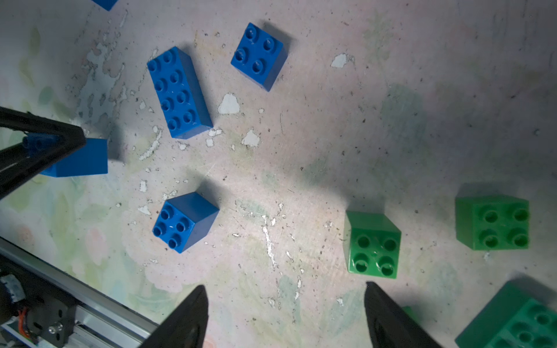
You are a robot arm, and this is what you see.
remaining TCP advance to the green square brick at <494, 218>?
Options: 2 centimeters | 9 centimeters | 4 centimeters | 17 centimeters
4 centimeters
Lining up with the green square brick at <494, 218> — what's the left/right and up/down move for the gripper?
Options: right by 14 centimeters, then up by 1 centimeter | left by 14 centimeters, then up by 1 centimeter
right by 14 centimeters, then up by 1 centimeter
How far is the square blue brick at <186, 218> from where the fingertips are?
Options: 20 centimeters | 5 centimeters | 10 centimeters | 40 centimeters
10 centimeters
